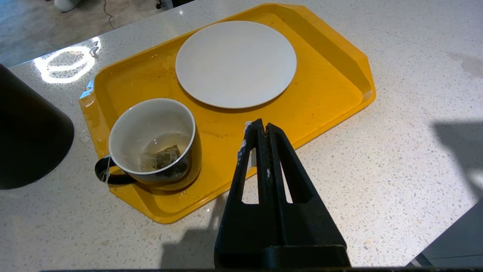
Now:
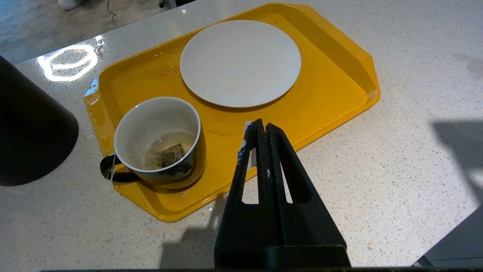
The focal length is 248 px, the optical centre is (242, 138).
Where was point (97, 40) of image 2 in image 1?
[92, 42]
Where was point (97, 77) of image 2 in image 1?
[93, 79]
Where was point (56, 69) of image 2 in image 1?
[51, 71]
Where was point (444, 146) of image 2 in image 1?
[439, 145]
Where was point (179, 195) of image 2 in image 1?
[175, 196]
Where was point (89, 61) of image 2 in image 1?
[85, 63]
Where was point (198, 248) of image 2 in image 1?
[194, 250]
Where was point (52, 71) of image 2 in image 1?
[48, 74]
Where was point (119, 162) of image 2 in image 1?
[114, 164]
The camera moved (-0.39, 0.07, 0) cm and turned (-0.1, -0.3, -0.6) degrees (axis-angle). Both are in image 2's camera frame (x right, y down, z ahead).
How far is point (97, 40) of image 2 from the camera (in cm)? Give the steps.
In image 1: (92, 42)
Lens distortion: small
Without the rotation = (92, 42) rotated by (0.1, 0.3, 0.6) degrees = (95, 40)
Disparity in x = 95 - 97 = -2 px, too small to triangulate
Depth ≈ 47.6 cm
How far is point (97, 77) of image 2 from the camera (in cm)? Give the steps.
In image 1: (93, 79)
Lens distortion: small
Without the rotation = (93, 79) rotated by (0.1, 0.3, 0.6) degrees = (95, 77)
Disparity in x = 95 - 97 = -2 px, too small to triangulate
Depth ≈ 39.5 cm
